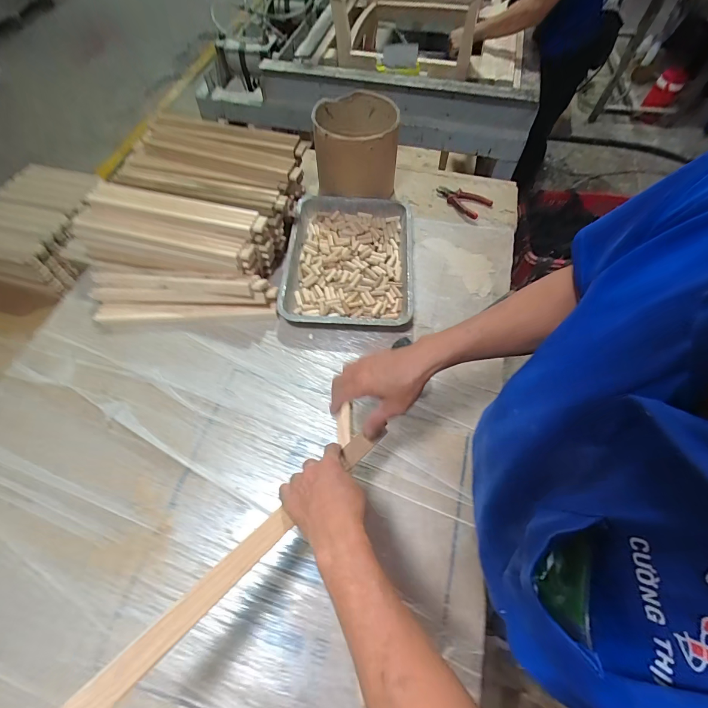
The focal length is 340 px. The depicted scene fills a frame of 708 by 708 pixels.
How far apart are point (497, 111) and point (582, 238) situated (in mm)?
1025

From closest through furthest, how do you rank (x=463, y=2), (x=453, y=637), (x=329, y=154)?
(x=453, y=637) < (x=329, y=154) < (x=463, y=2)

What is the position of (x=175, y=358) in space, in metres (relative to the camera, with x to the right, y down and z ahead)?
(-0.374, 0.009, 0.717)

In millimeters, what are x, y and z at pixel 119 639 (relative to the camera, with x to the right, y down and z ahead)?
(-346, 422, 506)

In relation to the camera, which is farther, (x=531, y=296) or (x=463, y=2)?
(x=463, y=2)

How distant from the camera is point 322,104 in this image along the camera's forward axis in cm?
84.1

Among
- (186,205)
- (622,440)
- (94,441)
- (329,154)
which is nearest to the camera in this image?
(622,440)

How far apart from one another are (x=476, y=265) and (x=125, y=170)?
0.85 meters

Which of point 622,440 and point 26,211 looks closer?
point 622,440

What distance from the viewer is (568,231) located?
1.57m

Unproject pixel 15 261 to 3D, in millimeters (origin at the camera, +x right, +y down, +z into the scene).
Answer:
(-1392, -382, 1407)

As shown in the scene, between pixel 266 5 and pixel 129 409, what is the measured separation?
4.979 feet

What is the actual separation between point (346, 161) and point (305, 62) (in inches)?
23.88

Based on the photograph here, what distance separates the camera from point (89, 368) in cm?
70.3

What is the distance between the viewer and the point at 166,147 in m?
0.83

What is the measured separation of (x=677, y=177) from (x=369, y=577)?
0.44 meters

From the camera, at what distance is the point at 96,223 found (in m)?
0.73

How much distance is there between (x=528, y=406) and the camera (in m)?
0.35

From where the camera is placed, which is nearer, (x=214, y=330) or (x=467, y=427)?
(x=467, y=427)

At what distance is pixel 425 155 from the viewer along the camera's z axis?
1.59 metres

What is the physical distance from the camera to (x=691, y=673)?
15.9cm

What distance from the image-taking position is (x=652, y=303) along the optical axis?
0.23 m

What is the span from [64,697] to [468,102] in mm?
1670
